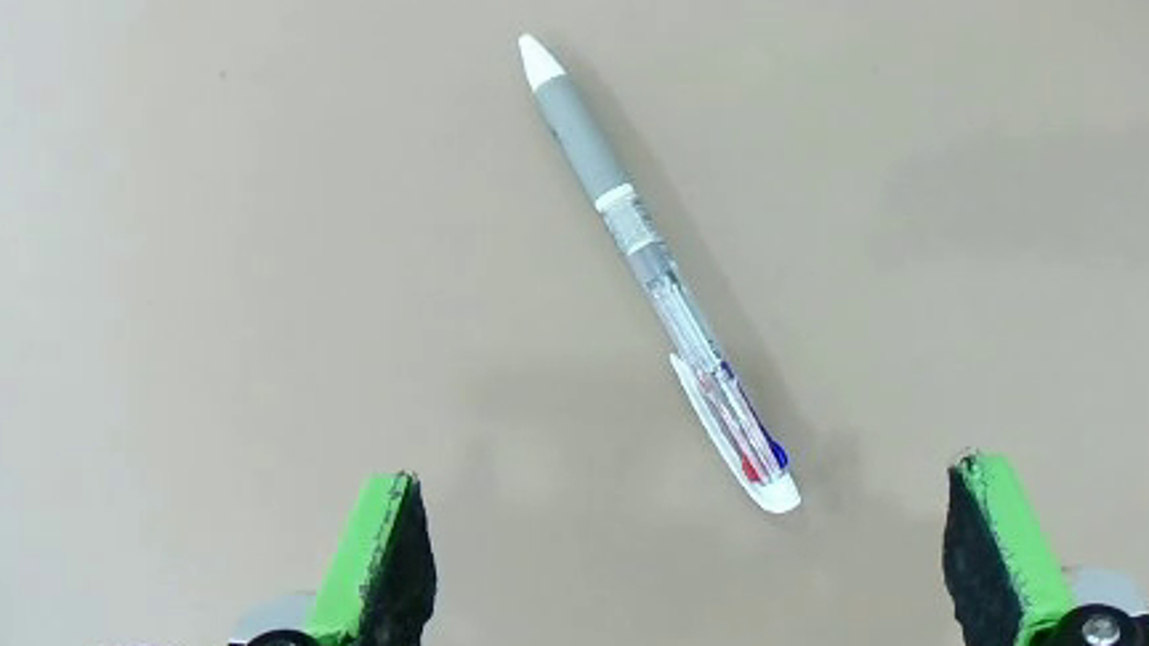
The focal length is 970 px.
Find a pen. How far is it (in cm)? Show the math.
Location: (706, 378)
Opposite edges: (519, 40), (784, 511)
Apparent span = sqrt((784 - 519)^2 + (511 - 40)^2) = 540 px
Physical span: about 14.1 cm
Depth = focal length * physical span / apparent span = 970 * 14.1 / 540 = 25.3 cm
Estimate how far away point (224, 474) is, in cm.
26.1
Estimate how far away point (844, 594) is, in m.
0.23
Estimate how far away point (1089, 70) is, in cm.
24.0
